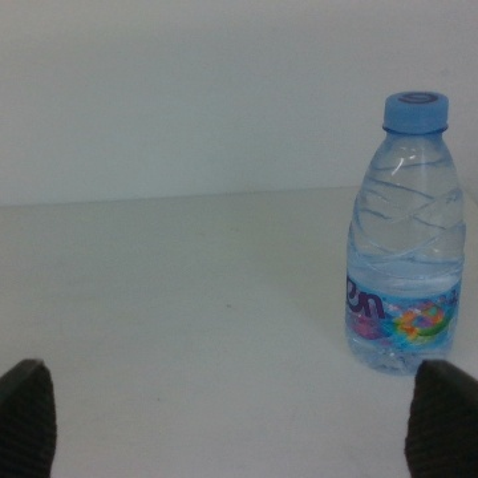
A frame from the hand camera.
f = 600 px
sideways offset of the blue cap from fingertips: 103 mm to the right
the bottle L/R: right
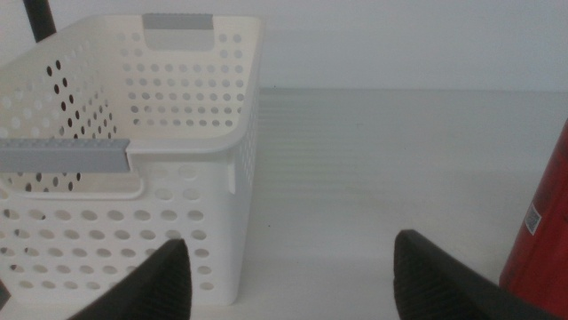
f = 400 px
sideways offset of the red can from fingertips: 166 mm to the right
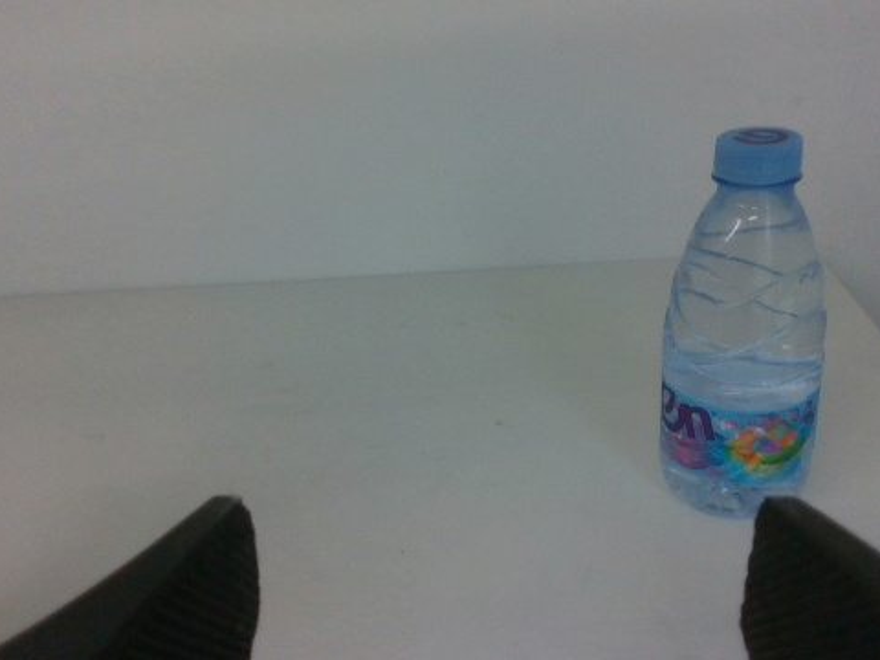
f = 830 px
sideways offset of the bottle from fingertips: 108 mm to the right
